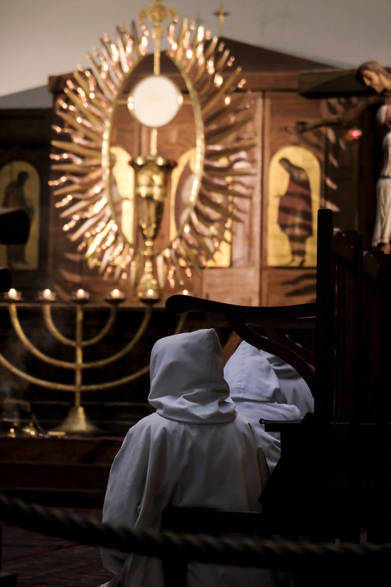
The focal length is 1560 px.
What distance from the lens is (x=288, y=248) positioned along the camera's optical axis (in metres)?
12.7

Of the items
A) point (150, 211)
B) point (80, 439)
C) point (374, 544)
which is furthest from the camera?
point (150, 211)

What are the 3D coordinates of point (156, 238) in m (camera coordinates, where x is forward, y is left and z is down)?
(12.73, 0.32, -0.45)

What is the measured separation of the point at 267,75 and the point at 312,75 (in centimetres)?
43

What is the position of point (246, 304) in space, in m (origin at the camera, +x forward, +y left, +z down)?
(12.30, -0.40, 0.08)

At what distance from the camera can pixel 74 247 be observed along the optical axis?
12984 mm

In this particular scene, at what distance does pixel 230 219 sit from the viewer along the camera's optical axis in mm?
12617

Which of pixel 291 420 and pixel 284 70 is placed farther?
pixel 284 70

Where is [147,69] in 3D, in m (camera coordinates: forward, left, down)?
(13.30, 0.41, -1.90)

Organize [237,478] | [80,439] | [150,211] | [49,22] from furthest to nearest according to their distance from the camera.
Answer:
1. [49,22]
2. [150,211]
3. [80,439]
4. [237,478]

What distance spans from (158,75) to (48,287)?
2065 mm

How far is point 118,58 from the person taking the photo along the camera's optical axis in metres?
12.6

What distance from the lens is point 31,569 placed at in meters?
5.96

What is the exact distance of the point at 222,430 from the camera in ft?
13.4

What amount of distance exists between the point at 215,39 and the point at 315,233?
197 cm

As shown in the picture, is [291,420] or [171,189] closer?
[291,420]

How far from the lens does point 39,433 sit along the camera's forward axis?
9484 mm

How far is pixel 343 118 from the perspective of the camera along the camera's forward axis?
11.8 m

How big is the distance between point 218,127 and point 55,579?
7280 millimetres

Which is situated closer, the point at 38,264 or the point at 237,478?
the point at 237,478

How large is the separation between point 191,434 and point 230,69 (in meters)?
9.37

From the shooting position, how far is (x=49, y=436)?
8.89 m

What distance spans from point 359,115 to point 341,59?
1068mm
